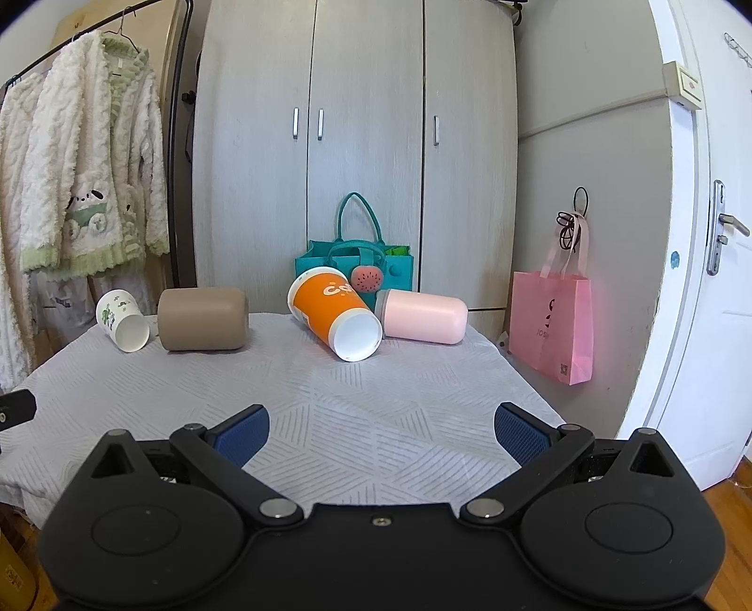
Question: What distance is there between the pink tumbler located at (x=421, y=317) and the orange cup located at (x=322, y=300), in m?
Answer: 0.121

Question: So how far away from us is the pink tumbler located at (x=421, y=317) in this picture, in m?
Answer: 0.425

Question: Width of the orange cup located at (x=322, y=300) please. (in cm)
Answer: 6.7

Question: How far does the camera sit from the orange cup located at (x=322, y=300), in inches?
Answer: 15.7

